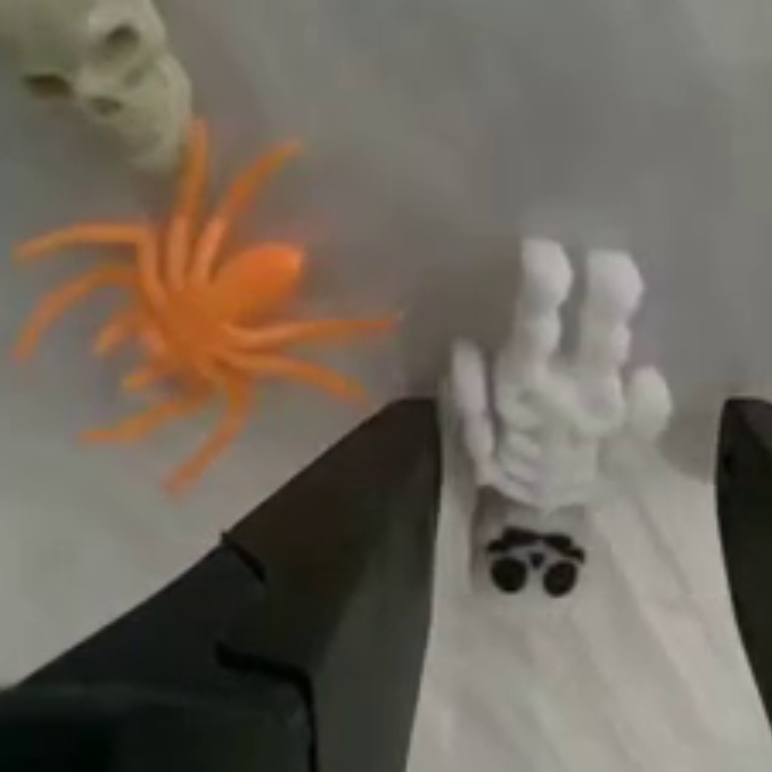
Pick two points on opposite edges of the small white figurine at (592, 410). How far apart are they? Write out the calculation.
Physical size ≈ 2.2 cm
Endpoints: (463, 431), (672, 398)
Size in the image = √((672 − 463)² + (431 − 398)²) = 212 px
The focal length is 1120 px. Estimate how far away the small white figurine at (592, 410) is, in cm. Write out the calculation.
Depth = focal length × physical size ÷ size in the image = 1120 × 2.2 ÷ 212 = 11.6 cm
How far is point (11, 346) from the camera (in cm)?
11.1
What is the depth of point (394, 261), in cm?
10.9
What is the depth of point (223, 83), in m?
0.104
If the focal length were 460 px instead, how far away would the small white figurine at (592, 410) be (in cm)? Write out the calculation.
Depth = focal length × physical size ÷ size in the image = 460 × 2.2 ÷ 212 = 4.8 cm
